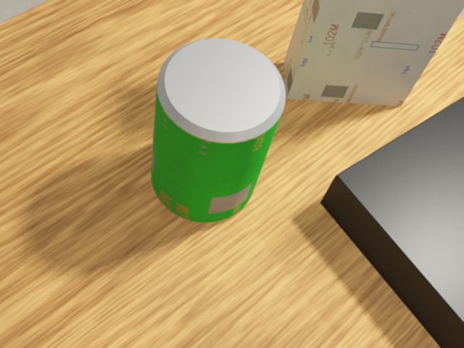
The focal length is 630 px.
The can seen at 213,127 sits 340 mm from the camera.
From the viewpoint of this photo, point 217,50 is 367 mm away.
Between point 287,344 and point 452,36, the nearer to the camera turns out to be point 287,344.
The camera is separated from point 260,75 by 362 mm.
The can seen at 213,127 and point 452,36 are 315 mm apart.
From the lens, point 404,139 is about 441 mm away.
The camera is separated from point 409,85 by 485 mm.
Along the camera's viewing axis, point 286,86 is 500 mm out.
